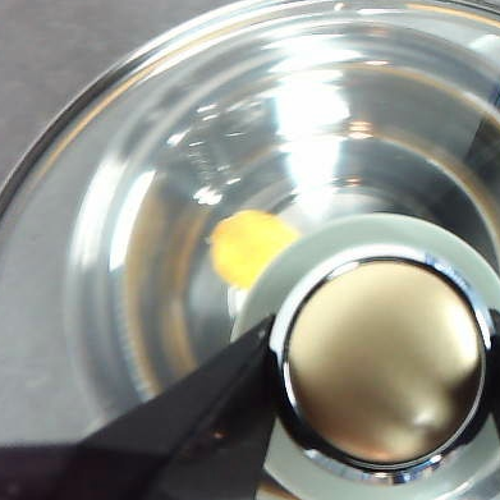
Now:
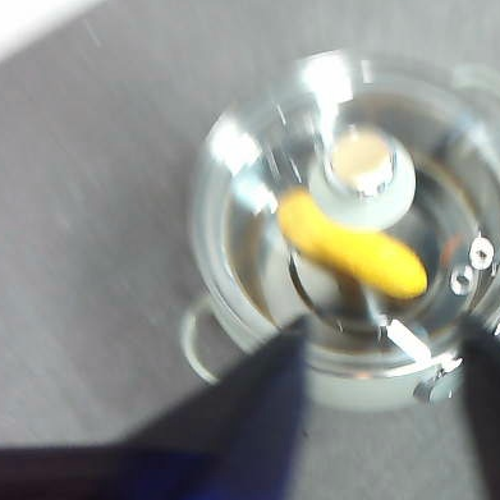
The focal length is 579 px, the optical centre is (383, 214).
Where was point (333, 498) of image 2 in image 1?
out of view
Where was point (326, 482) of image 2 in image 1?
out of view
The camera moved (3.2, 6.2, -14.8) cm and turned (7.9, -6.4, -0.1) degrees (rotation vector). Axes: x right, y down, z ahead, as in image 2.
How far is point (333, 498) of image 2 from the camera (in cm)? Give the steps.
In image 1: out of view, so can't triangulate
Estimated depth ≈ 45.3 cm
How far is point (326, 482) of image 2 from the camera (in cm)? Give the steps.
In image 1: out of view, so can't triangulate
Estimated depth ≈ 45.7 cm
